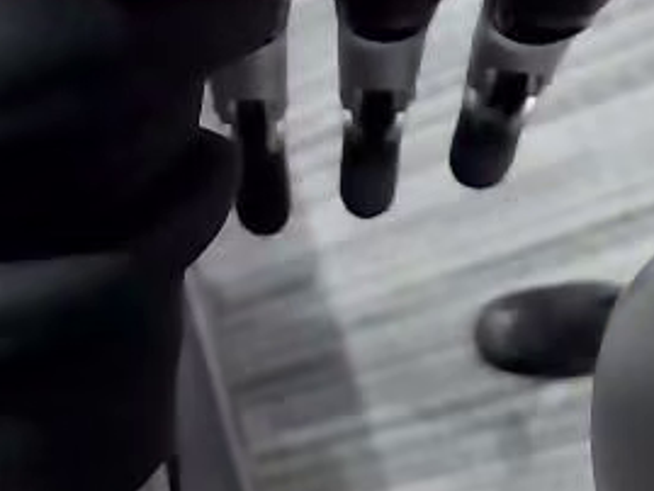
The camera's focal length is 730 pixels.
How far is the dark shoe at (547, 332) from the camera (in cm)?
56.6
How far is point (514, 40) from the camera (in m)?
0.134
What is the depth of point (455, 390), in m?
0.588
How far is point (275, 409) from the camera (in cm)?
62.7
